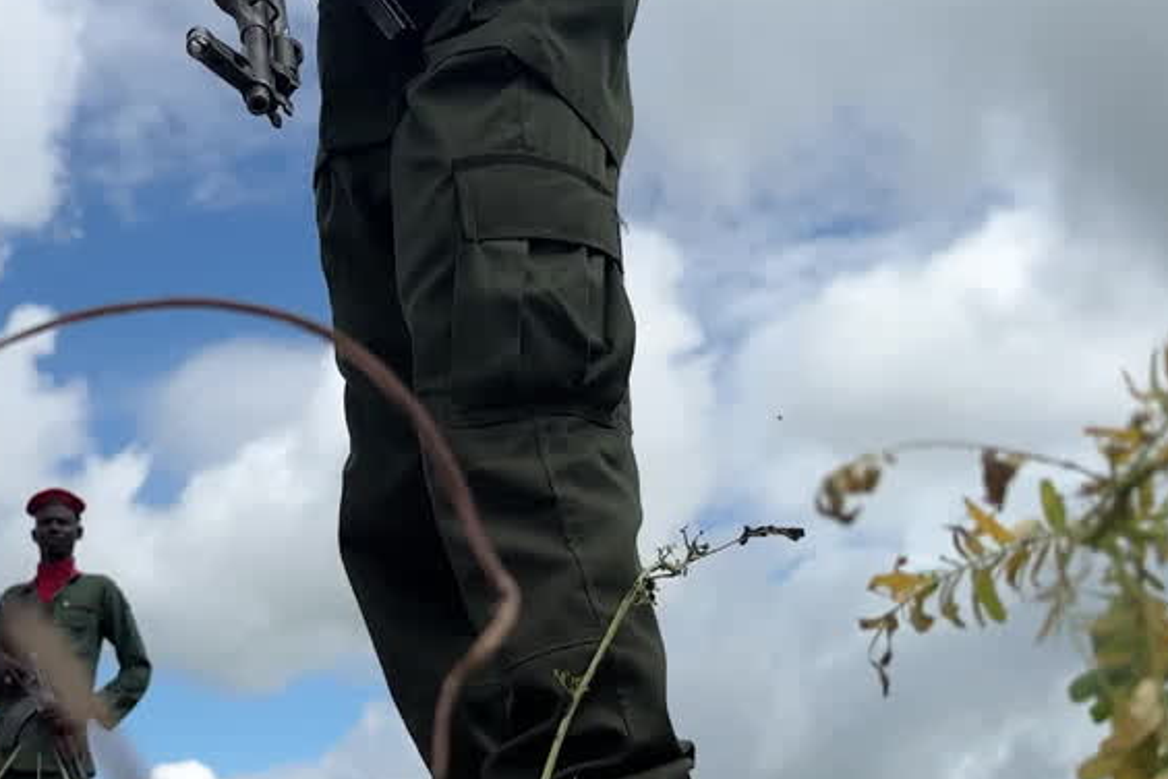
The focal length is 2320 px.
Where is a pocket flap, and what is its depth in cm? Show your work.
Pixel: (537, 202)
Endpoints: (458, 187), (620, 224)
Apparent size = √((620 - 458)² + (224 - 187)²) = 166 px
Actual size ≈ 16.6 cm
Distance = focal length · actual size / apparent size = 2320 · 16.6 / 166 = 232.0 cm
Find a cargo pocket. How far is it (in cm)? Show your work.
Pixel: (537, 291)
Endpoints: (524, 156), (549, 411)
Apparent size = √((549 - 524)² + (411 - 156)²) = 256 px
Actual size ≈ 25.3 cm
Distance = focal length · actual size / apparent size = 2320 · 25.3 / 256 = 229.3 cm
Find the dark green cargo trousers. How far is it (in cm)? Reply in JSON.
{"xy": [527, 444], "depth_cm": 224.4}
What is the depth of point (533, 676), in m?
2.17
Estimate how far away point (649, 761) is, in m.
2.17
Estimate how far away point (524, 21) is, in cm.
239.6
